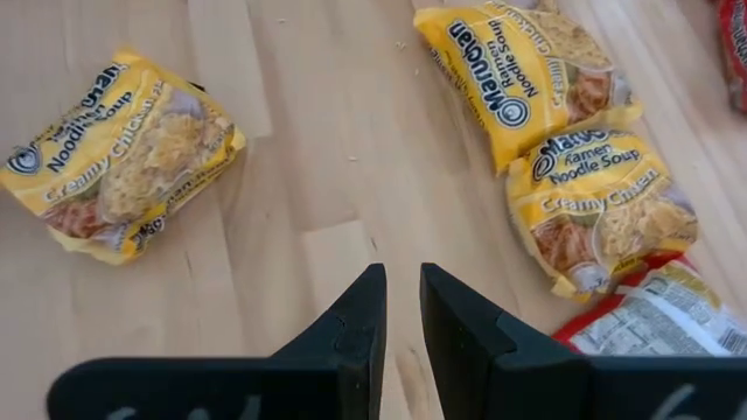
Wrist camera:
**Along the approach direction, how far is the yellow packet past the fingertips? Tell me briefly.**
Roughly 132 mm ahead of the tips.

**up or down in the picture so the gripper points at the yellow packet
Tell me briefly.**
Camera frame says up.

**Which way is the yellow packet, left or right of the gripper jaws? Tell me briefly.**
Pretty sure it's left.

